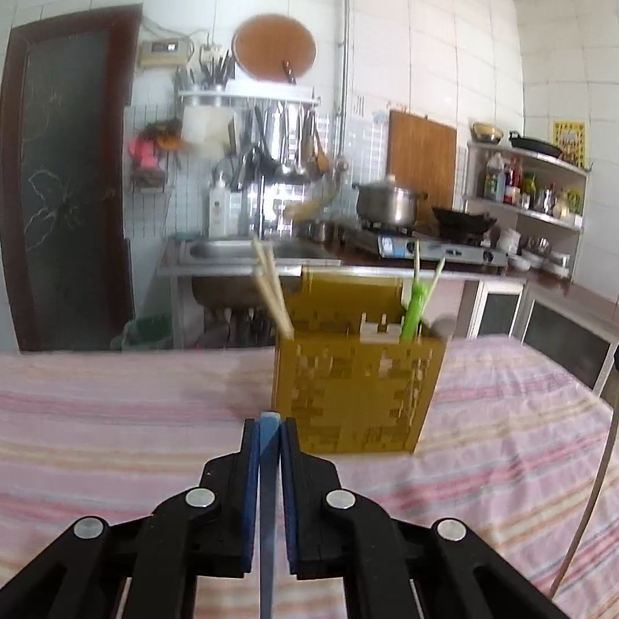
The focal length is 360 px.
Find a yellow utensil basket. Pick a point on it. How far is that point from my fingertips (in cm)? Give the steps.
Where the fingertips would meet: pixel (268, 435), depth ≈ 13.1 cm
Yellow utensil basket: pixel (357, 394), depth ≈ 31.1 cm
Forward = object depth - fingertip depth = 31.1 - 13.1 = 18.0 cm
Right of the fingertips ≈ 7.9 cm
Down from the fingertips ≈ 1.3 cm
Straight-line distance = √(forward² + right² + down²) = √(18.0² + 7.9² + 1.3²) = 19.7 cm
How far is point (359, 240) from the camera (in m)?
1.311
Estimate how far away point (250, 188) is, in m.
1.390
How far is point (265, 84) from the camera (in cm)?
123.7
